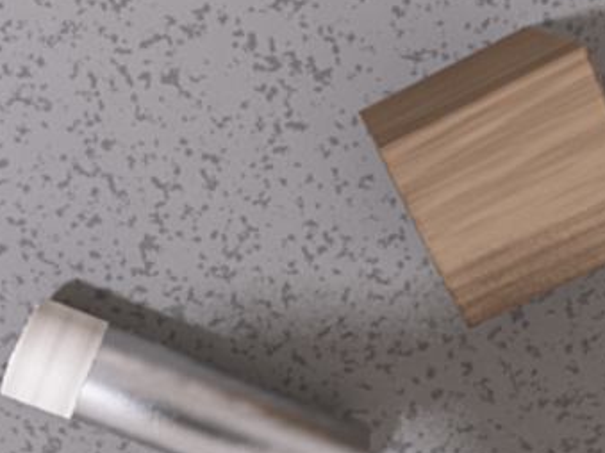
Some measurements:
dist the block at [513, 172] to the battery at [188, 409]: 6.8 centimetres
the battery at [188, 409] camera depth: 15.3 centimetres
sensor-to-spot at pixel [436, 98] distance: 13.7 centimetres
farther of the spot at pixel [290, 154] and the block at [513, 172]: The spot at pixel [290, 154]
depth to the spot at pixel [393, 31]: 15.2 centimetres
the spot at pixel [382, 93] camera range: 15.5 centimetres
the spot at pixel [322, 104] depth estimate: 15.6 centimetres
